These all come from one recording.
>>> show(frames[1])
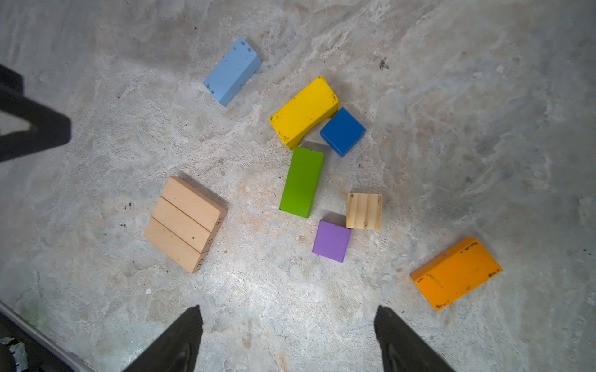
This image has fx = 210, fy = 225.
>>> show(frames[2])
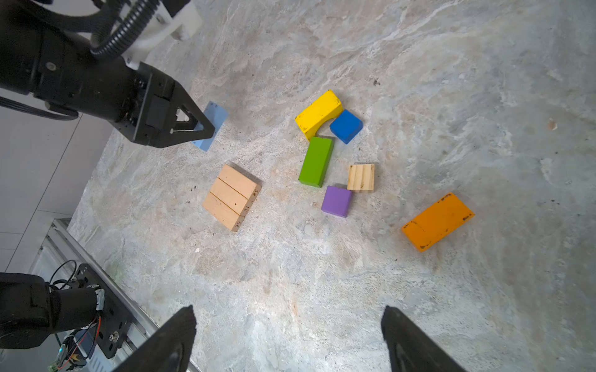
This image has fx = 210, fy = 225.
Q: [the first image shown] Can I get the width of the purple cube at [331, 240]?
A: 30 millimetres
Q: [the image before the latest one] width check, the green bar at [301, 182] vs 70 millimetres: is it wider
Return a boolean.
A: False
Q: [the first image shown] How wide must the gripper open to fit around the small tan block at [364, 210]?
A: 29 millimetres
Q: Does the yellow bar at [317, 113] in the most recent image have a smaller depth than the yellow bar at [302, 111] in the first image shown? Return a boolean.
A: False
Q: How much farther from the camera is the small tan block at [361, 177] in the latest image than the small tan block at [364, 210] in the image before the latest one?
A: 60 millimetres
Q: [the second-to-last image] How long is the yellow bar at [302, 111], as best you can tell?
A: 58 millimetres
